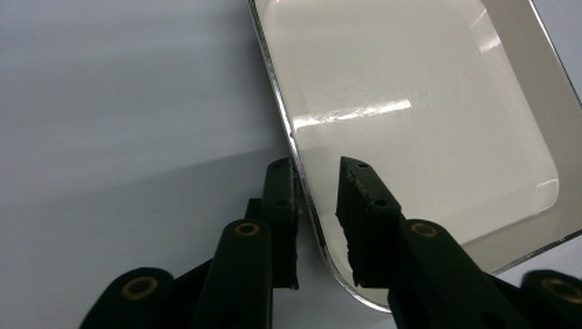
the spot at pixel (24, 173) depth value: 0.104 m
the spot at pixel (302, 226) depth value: 0.112 m
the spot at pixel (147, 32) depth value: 0.125 m
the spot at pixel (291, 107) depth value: 0.136 m
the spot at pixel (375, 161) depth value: 0.141 m
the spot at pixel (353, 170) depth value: 0.091 m
